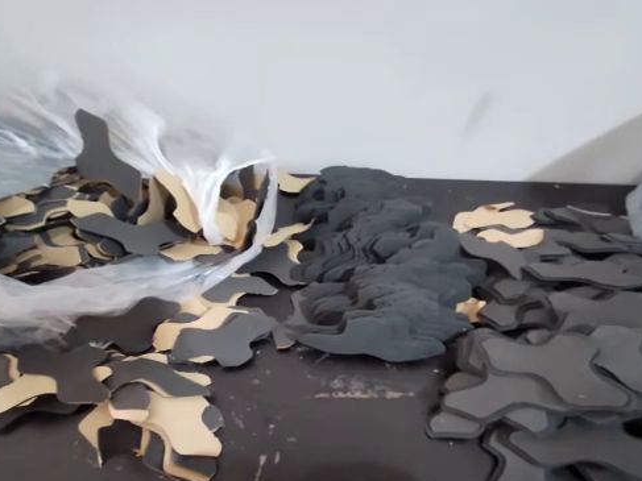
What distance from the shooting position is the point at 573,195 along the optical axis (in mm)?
584

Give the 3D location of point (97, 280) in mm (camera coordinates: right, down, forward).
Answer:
(-178, 41, 325)

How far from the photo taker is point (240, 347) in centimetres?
33.0

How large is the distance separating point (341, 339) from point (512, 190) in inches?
15.38

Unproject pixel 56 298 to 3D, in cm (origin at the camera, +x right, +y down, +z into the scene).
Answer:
(-18.9, 5.3, 28.8)

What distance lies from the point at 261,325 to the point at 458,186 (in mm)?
365

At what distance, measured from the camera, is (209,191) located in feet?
1.185

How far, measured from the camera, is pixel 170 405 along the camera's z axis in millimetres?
265

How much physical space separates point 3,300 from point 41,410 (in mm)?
118

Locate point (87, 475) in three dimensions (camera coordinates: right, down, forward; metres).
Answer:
(-0.164, 0.211, 0.235)

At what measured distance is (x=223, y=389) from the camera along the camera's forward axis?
0.306 m

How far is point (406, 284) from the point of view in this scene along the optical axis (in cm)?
35.8

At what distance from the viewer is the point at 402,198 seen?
18.00 inches

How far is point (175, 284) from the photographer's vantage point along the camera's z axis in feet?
1.239

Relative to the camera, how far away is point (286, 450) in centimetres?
26.3
